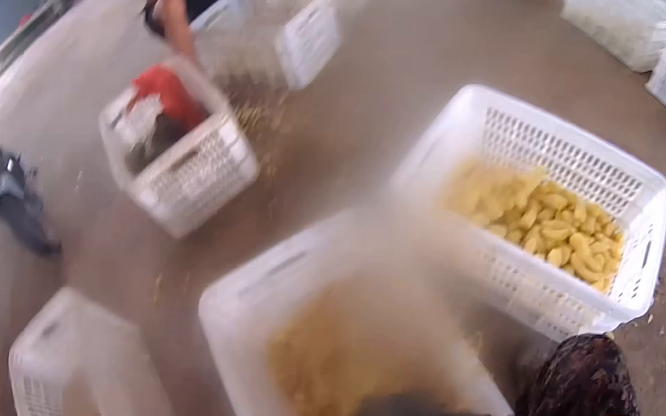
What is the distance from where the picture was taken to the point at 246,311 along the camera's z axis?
2.203 ft

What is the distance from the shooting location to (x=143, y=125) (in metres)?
1.193

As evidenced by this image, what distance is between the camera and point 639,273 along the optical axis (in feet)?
1.665

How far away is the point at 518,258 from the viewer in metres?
0.615

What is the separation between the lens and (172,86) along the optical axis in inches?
46.10

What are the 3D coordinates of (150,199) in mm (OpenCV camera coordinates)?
(-477, -32, 892)

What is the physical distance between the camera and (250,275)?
2.201ft

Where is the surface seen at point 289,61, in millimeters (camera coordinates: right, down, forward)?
(-159, -507, 1213)

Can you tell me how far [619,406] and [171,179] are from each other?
100.4 centimetres

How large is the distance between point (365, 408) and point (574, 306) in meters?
0.465

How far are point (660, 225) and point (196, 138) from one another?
3.427ft

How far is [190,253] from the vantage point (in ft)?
3.278

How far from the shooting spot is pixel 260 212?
1.112 meters

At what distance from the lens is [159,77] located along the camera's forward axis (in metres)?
1.143

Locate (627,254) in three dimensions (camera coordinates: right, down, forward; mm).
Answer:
(637, 85, 620)
